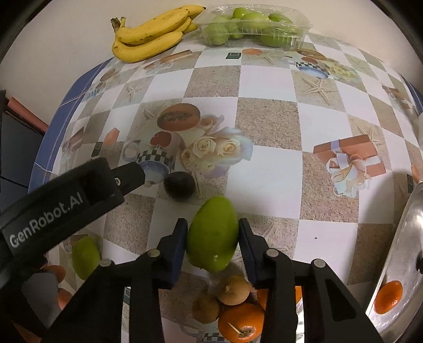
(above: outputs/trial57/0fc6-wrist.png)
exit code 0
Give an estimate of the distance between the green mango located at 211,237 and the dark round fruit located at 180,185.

52 millimetres

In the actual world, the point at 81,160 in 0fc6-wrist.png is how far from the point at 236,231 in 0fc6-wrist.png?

260 millimetres

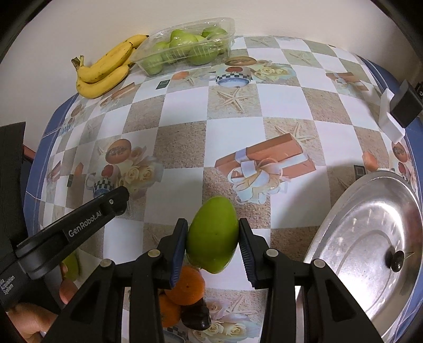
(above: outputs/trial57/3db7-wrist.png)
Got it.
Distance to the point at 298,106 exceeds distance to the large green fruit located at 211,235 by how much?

68 millimetres

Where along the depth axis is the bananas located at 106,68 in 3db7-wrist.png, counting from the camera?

233 millimetres

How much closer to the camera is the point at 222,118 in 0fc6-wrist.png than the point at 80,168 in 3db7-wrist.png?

61 millimetres

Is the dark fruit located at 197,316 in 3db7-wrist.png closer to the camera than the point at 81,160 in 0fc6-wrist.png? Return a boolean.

true

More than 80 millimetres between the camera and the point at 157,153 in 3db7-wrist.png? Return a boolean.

true

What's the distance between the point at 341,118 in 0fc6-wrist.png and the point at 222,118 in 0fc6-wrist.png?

140 millimetres

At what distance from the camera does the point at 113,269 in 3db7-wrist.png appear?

61 millimetres

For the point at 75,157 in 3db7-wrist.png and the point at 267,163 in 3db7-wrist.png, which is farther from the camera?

the point at 75,157 in 3db7-wrist.png

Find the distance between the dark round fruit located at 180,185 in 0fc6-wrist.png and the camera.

130 millimetres

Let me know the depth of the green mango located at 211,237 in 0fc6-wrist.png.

99 millimetres

